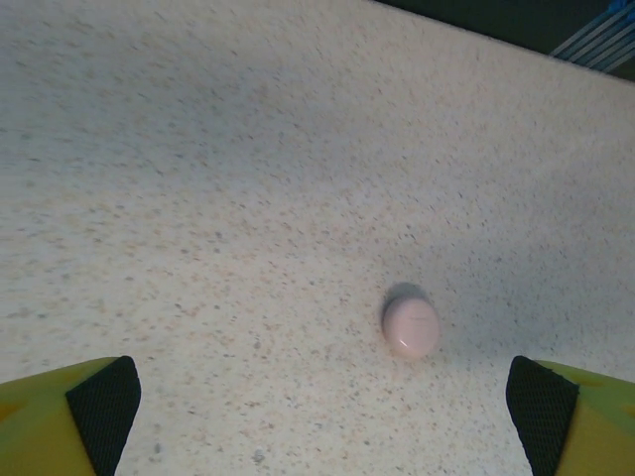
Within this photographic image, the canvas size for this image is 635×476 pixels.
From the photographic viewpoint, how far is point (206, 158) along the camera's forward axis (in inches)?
11.62

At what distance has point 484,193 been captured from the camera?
0.402 m

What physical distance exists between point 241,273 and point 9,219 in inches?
5.79

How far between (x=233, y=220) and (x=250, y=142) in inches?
2.72

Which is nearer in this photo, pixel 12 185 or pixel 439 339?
pixel 12 185

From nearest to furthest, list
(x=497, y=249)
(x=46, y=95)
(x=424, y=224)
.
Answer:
(x=46, y=95), (x=424, y=224), (x=497, y=249)

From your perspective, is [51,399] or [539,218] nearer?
[51,399]

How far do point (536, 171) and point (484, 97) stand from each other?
0.104m

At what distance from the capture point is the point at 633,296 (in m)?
0.454

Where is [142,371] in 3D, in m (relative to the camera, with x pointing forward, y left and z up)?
(0.242, 0.110, -0.084)

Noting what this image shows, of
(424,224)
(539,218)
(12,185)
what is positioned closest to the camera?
(12,185)

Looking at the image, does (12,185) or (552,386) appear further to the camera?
(12,185)

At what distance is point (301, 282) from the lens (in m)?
0.298

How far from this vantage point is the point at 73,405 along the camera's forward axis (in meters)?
0.072

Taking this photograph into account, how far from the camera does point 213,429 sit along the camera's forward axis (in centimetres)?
24.8

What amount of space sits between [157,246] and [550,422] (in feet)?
0.807

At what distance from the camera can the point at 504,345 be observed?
1.177 feet

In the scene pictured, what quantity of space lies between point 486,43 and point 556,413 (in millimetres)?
510

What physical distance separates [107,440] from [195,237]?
202mm

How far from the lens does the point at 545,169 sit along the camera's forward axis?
45.3cm

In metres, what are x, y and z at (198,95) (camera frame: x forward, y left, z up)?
(0.306, 0.094, 0.113)

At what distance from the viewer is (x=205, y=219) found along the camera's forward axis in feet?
0.926

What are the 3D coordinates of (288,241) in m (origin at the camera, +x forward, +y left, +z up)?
(0.303, 0.023, -0.003)
